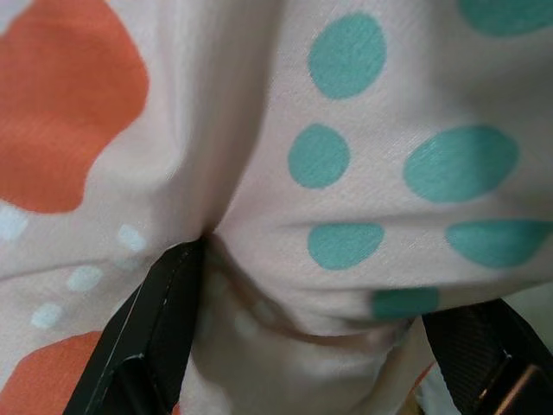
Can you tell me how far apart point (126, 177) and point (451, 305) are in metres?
0.077

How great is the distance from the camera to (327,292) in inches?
3.00

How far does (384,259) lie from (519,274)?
0.024 meters

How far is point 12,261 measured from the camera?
0.086m

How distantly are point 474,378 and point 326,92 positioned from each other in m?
0.068

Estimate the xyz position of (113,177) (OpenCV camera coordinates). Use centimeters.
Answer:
(-3.8, -0.6, 8.0)

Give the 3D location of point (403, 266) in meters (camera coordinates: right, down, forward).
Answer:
(0.024, 0.012, 0.066)

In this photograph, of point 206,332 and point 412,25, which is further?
point 206,332

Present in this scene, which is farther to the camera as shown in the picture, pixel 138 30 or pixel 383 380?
pixel 383 380

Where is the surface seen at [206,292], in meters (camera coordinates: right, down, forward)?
(-0.020, 0.026, 0.099)

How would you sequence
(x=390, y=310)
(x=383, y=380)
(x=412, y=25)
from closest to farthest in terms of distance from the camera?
(x=412, y=25) → (x=390, y=310) → (x=383, y=380)

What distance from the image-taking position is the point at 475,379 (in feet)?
0.243

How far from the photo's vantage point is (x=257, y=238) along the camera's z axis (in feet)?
0.280

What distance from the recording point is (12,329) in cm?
9.7

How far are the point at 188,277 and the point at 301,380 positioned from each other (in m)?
0.043

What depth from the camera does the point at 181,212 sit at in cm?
8.6

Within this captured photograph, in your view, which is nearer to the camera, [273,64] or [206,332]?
[273,64]

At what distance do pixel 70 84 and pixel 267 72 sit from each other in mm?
47

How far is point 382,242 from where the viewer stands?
0.217 ft

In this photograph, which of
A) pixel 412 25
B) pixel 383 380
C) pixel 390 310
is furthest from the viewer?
pixel 383 380

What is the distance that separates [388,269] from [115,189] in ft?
0.207

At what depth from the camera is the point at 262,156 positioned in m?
0.075

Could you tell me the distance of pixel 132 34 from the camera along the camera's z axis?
7.0 cm
